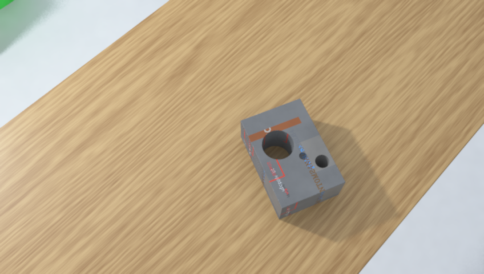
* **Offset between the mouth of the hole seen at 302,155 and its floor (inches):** 0.2
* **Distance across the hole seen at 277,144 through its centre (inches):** 1.8
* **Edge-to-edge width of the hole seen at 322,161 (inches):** 0.8
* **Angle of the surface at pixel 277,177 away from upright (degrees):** 90
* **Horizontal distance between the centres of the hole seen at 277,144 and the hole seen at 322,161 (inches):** 2.5
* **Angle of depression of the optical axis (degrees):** 65
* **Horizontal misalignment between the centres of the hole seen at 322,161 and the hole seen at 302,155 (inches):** 1.1
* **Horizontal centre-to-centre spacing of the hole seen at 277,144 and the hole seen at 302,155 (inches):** 1.5
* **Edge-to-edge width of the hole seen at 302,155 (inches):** 0.4
